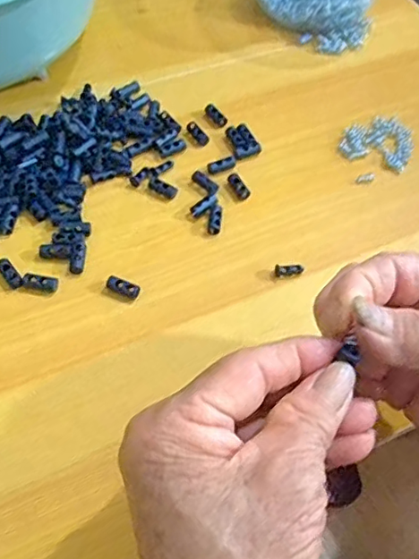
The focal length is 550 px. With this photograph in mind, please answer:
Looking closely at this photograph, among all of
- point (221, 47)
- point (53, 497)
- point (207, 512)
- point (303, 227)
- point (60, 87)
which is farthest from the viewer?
point (221, 47)

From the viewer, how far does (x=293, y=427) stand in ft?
0.609

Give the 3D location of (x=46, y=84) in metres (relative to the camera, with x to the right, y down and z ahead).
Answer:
(-0.119, -0.142, 0.401)

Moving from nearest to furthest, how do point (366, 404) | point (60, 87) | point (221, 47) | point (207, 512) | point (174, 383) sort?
point (207, 512) < point (366, 404) < point (174, 383) < point (60, 87) < point (221, 47)

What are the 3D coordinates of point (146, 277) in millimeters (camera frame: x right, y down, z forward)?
(-36, -1, 314)

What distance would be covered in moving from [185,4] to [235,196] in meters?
0.223

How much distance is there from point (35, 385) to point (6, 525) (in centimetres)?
6.7

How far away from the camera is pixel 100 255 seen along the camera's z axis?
1.047 ft

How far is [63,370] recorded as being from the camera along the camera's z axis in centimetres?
28.1

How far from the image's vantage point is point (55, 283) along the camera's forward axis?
307mm

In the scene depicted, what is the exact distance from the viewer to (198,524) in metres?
0.158

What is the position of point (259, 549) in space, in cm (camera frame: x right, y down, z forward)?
(1.4, 7.8, 15.6)

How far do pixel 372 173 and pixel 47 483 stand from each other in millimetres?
278

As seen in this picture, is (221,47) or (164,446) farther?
(221,47)

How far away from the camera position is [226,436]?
0.594 feet

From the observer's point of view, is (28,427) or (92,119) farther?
(92,119)

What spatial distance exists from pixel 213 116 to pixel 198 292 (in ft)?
0.480

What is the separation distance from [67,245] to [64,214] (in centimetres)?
2.4

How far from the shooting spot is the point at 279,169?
37.0 cm

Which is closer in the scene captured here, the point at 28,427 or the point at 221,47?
the point at 28,427

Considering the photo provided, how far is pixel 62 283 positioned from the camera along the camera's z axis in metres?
0.307

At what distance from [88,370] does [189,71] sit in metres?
0.248

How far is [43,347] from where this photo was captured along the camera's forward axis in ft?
0.939
